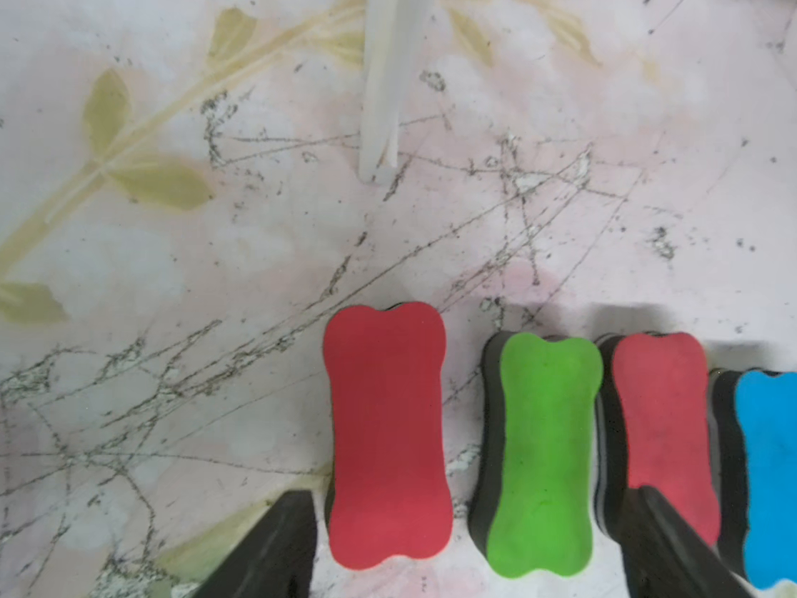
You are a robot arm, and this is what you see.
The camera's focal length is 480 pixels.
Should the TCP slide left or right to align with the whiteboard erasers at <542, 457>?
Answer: Right, no doubt.
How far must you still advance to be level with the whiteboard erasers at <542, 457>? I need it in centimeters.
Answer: That'd be 4.7 centimeters.
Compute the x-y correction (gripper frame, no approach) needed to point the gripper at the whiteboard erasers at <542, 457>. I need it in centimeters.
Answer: It's 2.4 centimeters right and 4.0 centimeters down.
